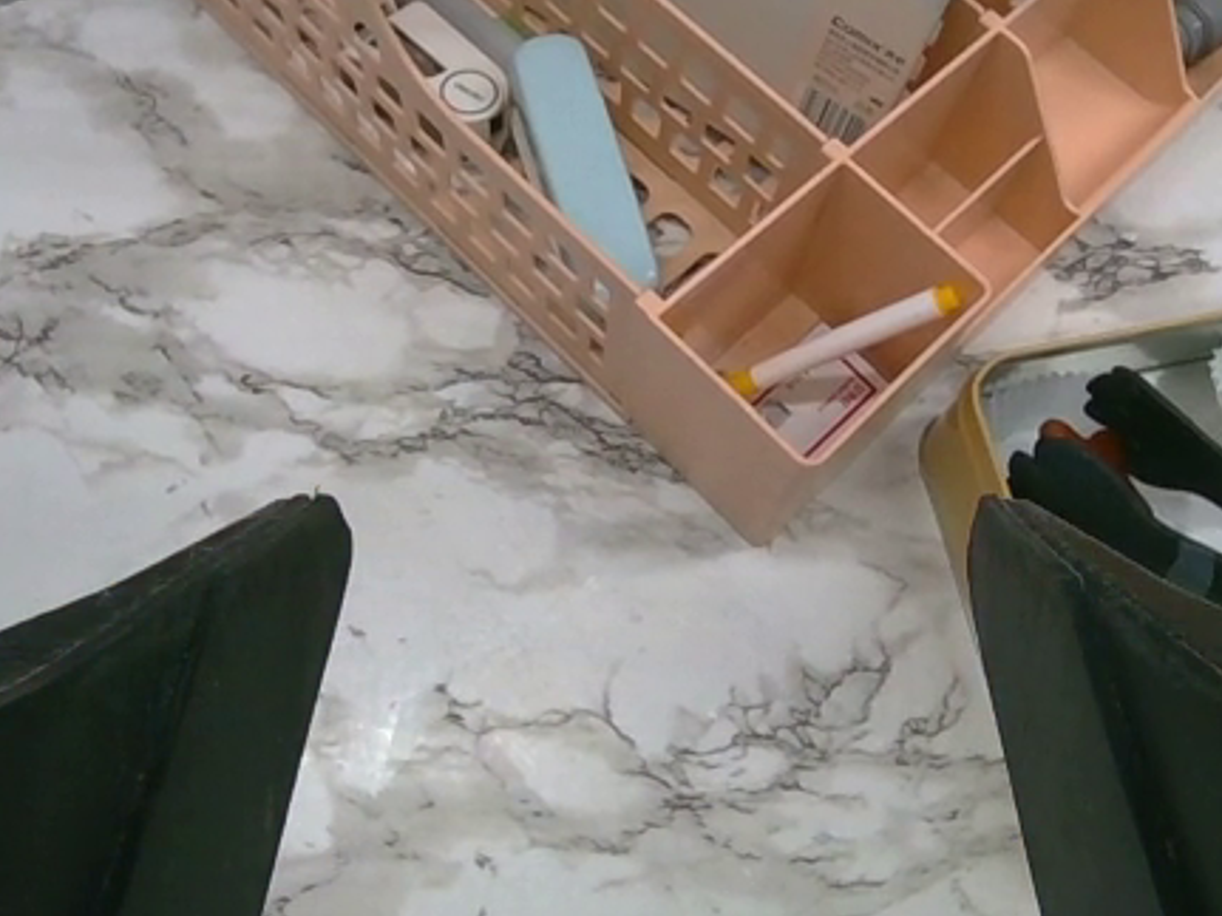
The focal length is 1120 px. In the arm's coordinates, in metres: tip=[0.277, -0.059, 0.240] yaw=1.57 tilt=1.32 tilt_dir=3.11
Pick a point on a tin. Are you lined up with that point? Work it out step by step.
Tin: at (968, 435)
Where the gripper would land if it went straight down: (600, 747)
Error right in the picture ≈ 0.112 m
Error up in the picture ≈ 0.090 m
Picture right, in the arm's axes = (cos(yaw), sin(yaw)) = (cos(1.57), sin(1.57)) = (0.001, 1.000)
Picture up, in the arm's axes = (-sin(yaw), cos(yaw)) = (-1.000, 0.001)
Move = error right · picture right + error up · picture up = 0.112 · (0.001, 1.000) + 0.090 · (-1.000, 0.001) = (-0.090, 0.112) m
New position = tip + move = (0.277, -0.059) + (-0.090, 0.112) = (0.187, 0.053) m
Distance to move = √((-0.090)² + 0.112²) = 0.144 m
Lined up (within 0.02 m)? 0.144 ≥ 0.02, so no
